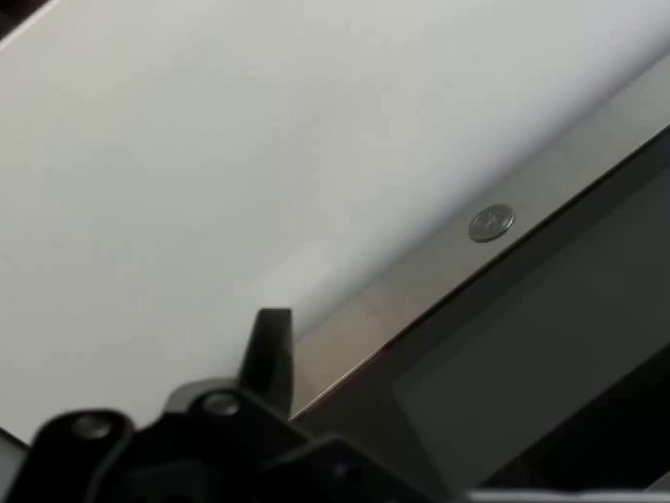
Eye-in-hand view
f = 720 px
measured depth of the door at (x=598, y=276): 379 millimetres
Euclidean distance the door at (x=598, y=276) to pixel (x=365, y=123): 176 millimetres
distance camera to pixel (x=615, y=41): 488 millimetres
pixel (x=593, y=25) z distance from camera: 479 millimetres
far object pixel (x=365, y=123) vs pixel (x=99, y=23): Pixel (x=365, y=123)
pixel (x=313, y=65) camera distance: 441 millimetres
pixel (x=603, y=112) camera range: 474 millimetres
